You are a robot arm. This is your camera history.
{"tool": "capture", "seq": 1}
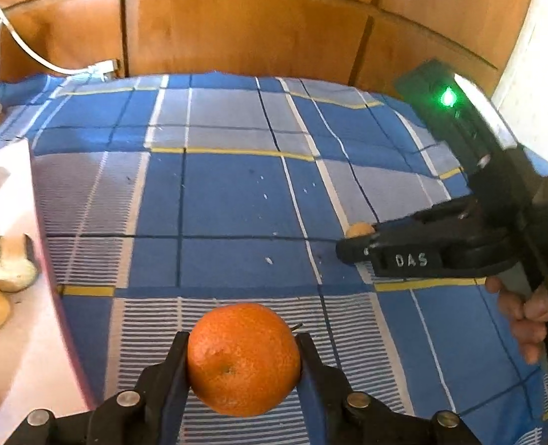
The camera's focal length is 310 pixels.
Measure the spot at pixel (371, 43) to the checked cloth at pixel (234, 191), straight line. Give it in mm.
411

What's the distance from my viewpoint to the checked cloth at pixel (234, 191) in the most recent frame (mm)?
257

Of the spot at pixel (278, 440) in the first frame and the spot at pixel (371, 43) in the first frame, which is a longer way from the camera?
spot at pixel (371, 43) in the first frame

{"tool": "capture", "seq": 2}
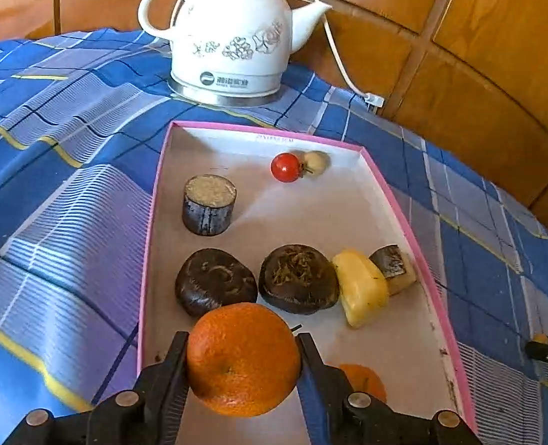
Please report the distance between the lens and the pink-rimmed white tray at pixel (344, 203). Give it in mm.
270

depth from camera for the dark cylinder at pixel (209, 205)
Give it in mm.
189

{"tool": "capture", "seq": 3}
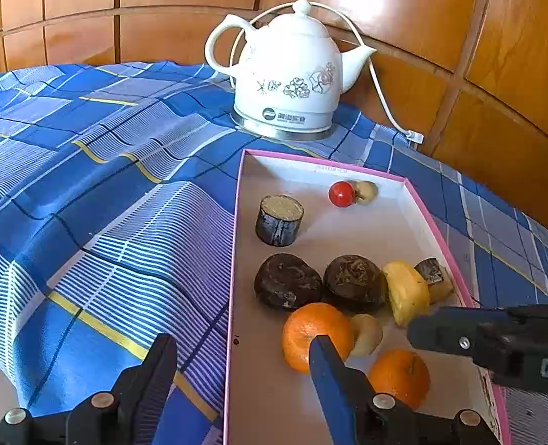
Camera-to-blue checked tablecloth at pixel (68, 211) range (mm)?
209

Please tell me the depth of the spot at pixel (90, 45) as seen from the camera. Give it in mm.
643

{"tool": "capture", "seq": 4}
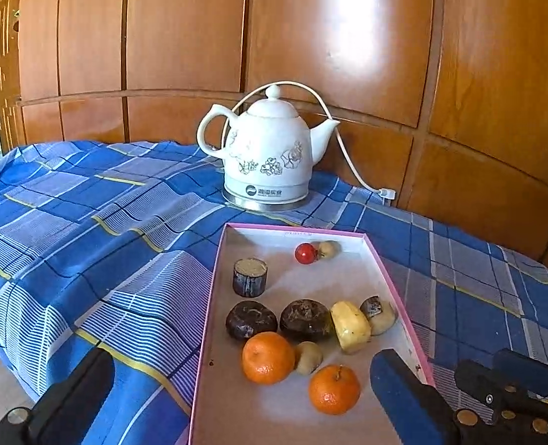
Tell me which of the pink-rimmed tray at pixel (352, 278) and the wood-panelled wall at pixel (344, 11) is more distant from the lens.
wood-panelled wall

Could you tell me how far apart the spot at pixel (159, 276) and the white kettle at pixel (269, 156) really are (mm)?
245

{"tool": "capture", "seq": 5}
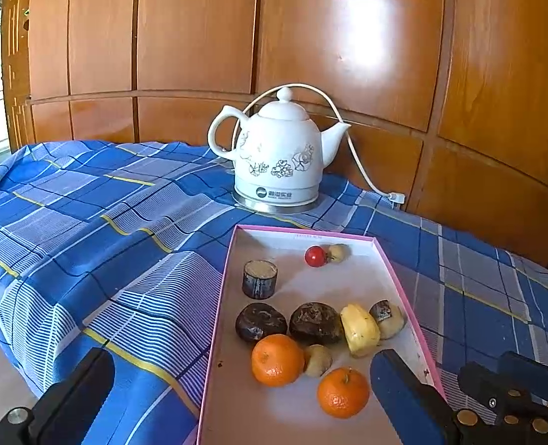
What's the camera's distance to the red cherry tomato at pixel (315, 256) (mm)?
358

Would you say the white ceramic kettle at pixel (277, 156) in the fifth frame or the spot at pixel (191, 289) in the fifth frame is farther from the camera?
white ceramic kettle at pixel (277, 156) in the fifth frame

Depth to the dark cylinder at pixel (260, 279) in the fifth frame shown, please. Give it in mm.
297

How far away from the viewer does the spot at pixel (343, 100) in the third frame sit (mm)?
548

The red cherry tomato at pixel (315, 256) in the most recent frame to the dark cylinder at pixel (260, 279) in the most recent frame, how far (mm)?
89

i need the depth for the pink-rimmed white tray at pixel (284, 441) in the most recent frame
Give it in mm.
176

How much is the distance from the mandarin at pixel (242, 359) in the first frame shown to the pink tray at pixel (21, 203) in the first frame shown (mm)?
234

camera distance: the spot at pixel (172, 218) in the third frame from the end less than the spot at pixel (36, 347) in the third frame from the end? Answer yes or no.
No.

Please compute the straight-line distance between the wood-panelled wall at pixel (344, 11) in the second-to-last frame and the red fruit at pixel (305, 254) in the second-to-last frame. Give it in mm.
481

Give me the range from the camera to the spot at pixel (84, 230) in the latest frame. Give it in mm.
366

